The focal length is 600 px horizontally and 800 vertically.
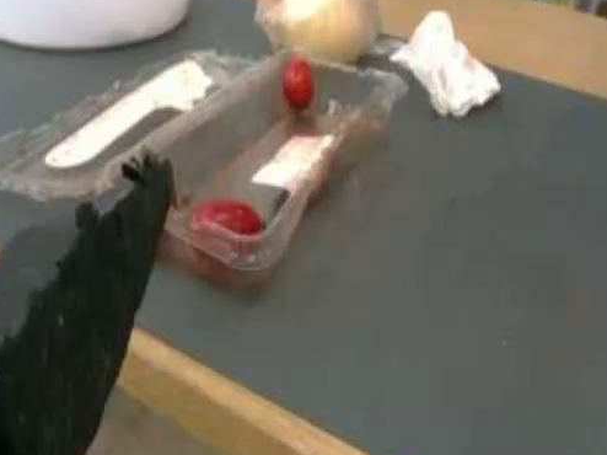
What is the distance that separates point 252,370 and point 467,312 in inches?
4.37

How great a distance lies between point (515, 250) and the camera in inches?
13.41

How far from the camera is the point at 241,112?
395 mm

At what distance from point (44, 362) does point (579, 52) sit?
0.642 metres

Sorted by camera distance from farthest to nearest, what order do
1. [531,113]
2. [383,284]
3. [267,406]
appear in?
[531,113] > [383,284] > [267,406]

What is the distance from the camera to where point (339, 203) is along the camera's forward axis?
1.212 feet

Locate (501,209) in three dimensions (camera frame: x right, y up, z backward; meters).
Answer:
(0.128, 0.009, -0.373)

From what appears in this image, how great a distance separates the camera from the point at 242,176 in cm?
36.8

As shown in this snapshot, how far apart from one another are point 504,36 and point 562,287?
0.377 m

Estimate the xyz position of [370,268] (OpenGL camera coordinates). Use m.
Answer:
(0.037, -0.016, -0.325)

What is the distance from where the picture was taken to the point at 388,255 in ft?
1.098

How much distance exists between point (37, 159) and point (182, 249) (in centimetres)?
13.6

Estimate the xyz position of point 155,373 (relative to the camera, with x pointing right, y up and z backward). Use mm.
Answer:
(-65, -48, -281)

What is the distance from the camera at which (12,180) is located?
370mm

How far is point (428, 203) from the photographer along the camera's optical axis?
374 millimetres

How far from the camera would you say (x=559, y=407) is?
25.9 centimetres

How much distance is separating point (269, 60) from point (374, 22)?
0.140 meters

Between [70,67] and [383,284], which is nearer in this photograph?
[383,284]

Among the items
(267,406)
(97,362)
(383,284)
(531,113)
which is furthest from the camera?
(531,113)

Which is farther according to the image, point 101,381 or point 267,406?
point 267,406

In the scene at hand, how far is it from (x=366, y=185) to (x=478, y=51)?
270 mm

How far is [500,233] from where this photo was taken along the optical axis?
0.353m

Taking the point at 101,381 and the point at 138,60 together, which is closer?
the point at 101,381
